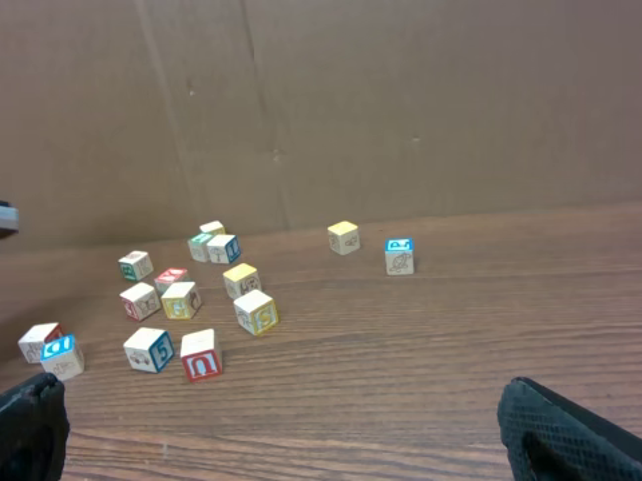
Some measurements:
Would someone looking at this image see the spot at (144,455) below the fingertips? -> Yes.
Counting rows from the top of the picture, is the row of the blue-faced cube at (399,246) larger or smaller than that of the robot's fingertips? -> The row number is smaller for the blue-faced cube at (399,246).
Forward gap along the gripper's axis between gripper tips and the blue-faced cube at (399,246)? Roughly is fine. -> I'd say 36 centimetres.
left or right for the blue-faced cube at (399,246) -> It's right for the blue-faced cube at (399,246).
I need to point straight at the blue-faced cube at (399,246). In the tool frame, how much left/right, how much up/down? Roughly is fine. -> You'd move 11 centimetres right and 14 centimetres down.
